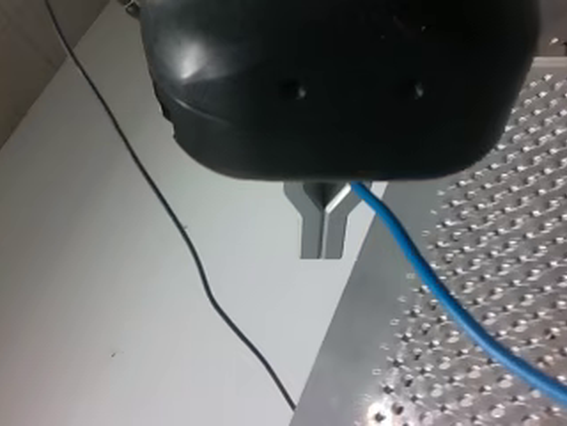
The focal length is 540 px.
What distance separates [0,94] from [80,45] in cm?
45.7

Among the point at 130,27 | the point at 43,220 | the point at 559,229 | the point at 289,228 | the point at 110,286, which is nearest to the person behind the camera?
the point at 559,229

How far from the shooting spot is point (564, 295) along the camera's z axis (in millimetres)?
366

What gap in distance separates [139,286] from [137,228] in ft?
0.72

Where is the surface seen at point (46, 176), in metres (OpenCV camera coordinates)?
(-0.885, -0.136, 2.020)

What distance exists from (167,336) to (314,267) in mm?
415

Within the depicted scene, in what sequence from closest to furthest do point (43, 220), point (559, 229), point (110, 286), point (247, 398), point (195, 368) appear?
point (559, 229) → point (247, 398) → point (195, 368) → point (110, 286) → point (43, 220)

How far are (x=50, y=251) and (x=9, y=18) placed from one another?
1113mm

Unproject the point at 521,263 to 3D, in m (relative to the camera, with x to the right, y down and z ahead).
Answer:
(0.172, 0.037, 0.390)

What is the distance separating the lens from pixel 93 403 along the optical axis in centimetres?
134.1

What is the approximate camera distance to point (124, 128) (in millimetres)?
1986

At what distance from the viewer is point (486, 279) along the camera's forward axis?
15.53 inches

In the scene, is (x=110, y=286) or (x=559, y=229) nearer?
(x=559, y=229)

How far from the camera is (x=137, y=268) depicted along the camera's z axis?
1.54m

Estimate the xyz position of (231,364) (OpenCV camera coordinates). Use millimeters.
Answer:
(-121, 350, 1234)

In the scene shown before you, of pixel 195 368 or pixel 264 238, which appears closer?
pixel 195 368

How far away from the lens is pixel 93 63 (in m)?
2.38

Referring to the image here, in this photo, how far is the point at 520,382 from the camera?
345mm

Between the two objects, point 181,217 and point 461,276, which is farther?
point 181,217

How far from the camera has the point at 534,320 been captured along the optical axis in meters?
0.36

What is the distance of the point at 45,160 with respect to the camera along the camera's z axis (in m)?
2.08

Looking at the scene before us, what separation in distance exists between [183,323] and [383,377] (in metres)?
1.04

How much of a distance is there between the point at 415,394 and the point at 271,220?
1090mm
